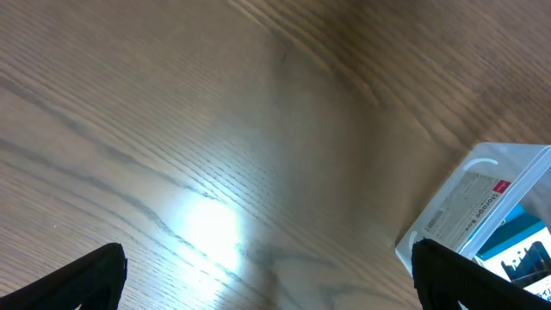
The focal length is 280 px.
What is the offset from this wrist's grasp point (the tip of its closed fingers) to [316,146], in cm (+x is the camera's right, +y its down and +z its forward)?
(4.4, -4.4, 21.5)

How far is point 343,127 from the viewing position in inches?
12.10

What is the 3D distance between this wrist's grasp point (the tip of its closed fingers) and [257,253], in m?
0.246

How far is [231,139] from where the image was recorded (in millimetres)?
305

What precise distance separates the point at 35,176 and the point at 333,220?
33.5 centimetres

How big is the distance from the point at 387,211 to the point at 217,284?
219mm

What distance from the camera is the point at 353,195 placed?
320 millimetres

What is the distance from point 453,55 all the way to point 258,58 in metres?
0.210

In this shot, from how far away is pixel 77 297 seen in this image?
0.238 feet

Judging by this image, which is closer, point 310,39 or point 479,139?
point 310,39

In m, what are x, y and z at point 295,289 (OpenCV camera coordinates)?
(0.023, 0.161, 0.336)

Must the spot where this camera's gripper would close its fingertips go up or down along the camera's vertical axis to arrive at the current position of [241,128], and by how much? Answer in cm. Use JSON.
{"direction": "up", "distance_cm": 6.3}

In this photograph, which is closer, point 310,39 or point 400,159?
point 310,39

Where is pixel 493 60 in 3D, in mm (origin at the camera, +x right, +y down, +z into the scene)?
(237, -104, 302)

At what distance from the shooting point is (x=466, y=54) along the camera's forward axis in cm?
30.0

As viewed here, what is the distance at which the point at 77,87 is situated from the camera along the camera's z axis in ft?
0.952

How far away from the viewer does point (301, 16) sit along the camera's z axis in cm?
28.8

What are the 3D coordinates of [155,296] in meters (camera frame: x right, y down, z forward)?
(-0.145, 0.168, 0.331)

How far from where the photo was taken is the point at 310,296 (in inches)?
13.30

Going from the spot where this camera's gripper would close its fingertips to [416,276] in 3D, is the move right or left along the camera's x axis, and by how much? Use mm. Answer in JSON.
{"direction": "right", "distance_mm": 48}

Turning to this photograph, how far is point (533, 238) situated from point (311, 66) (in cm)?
31.3

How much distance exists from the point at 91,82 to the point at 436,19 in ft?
1.210

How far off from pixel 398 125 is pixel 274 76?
147 millimetres

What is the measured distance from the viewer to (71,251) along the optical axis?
31.8 cm
